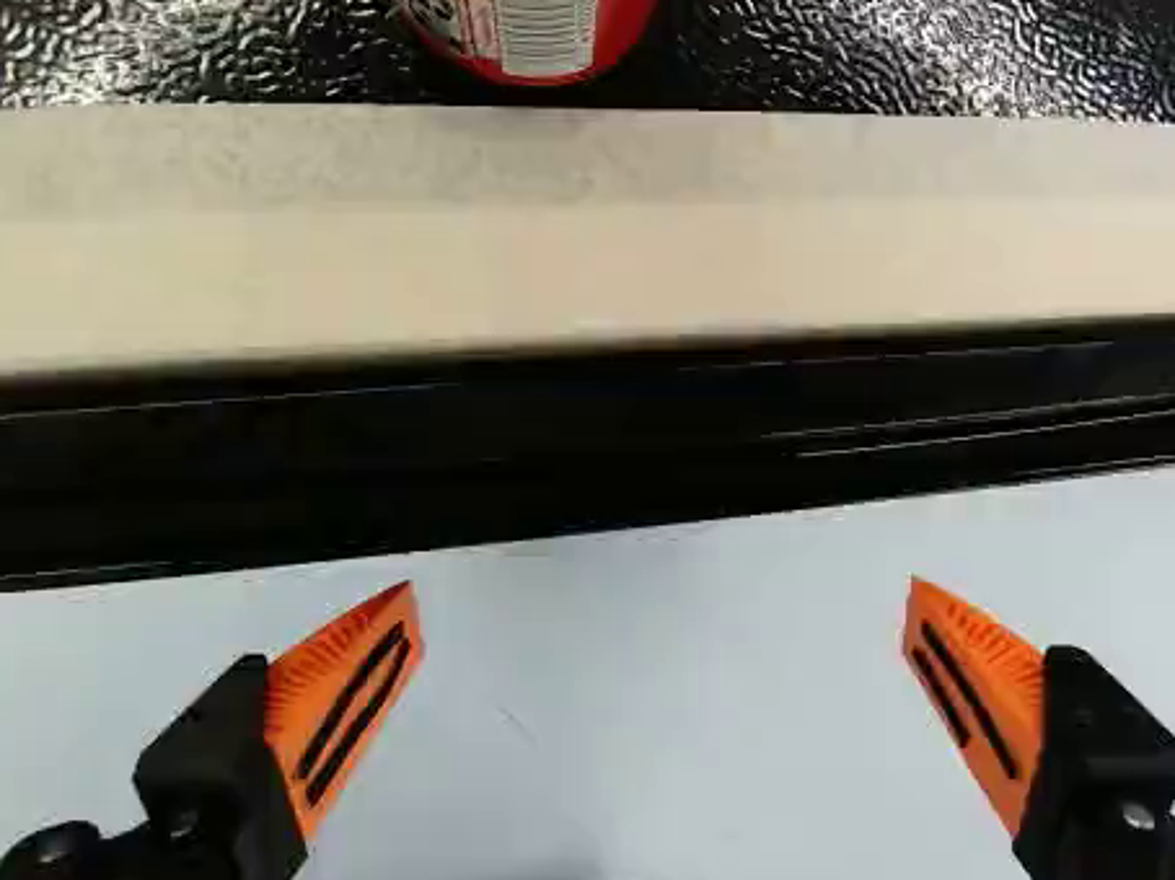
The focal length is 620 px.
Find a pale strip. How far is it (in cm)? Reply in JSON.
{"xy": [109, 236], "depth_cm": 11.1}
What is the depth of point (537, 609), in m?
0.906
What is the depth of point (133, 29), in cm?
14.1
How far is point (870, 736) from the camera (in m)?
0.989
